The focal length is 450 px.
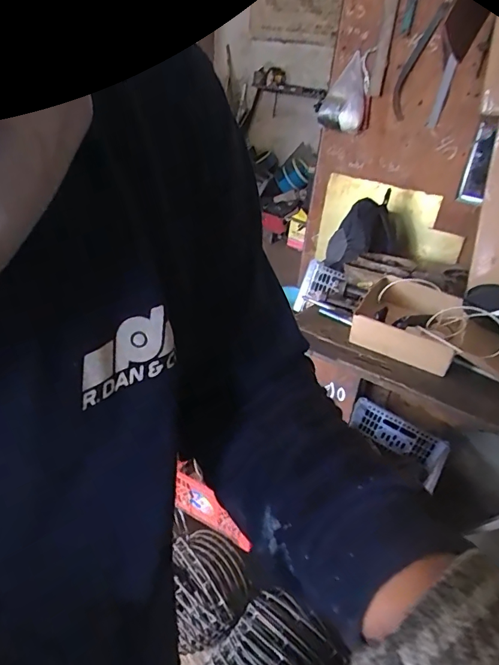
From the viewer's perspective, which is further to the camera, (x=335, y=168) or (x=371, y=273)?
(x=335, y=168)

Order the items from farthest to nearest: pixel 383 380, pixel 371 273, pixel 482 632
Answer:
pixel 371 273, pixel 383 380, pixel 482 632

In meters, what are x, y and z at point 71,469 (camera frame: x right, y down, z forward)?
(-0.072, 0.055, 0.181)

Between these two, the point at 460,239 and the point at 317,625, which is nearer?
the point at 317,625

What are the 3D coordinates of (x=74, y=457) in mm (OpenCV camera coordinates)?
(-70, 50, 180)

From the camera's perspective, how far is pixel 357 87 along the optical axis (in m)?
1.564

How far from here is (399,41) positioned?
1.425 metres

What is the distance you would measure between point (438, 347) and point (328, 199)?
1.157 m

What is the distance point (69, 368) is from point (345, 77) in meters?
1.694

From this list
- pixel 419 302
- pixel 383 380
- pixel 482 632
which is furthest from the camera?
pixel 419 302

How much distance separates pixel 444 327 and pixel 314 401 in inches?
34.10

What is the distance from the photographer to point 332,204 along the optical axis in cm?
186.5

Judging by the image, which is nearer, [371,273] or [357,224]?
[371,273]

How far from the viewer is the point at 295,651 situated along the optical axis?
1.002 meters

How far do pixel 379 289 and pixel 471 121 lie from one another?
2.432 ft

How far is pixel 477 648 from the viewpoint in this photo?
0.475ft

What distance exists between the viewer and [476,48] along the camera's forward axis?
50.51 inches

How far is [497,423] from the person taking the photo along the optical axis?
77.3 centimetres

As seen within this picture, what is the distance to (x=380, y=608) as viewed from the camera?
0.167 meters

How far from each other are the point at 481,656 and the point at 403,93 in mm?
1715

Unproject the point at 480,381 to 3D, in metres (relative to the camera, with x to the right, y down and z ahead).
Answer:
(0.469, 0.099, 0.912)

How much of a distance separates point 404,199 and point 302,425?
5.585 ft

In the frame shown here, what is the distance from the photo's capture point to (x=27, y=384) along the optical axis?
0.160 m
